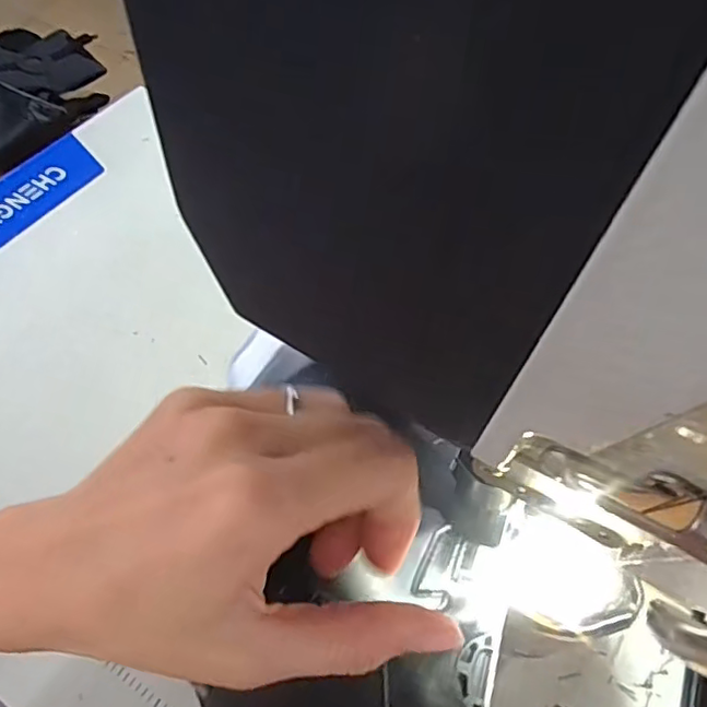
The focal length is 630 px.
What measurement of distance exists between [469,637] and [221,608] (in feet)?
0.331

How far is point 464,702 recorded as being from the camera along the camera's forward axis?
0.215 m

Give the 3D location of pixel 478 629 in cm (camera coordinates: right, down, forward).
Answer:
(4.1, 10.0, 22.8)

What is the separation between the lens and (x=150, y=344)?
520 millimetres

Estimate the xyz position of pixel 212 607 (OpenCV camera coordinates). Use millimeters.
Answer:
(-40, 71, 165)

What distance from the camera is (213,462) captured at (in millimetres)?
164

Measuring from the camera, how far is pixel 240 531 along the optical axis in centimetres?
15.7

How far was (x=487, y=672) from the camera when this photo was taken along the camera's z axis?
0.731 feet

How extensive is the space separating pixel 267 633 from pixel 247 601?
1.1 centimetres

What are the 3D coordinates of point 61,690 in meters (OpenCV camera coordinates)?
(-0.180, 0.207, 0.346)

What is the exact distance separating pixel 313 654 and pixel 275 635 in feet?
0.039

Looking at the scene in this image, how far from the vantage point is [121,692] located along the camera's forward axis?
0.351 m

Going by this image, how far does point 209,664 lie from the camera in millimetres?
170

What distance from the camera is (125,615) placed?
0.166 m

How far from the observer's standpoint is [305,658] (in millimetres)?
177
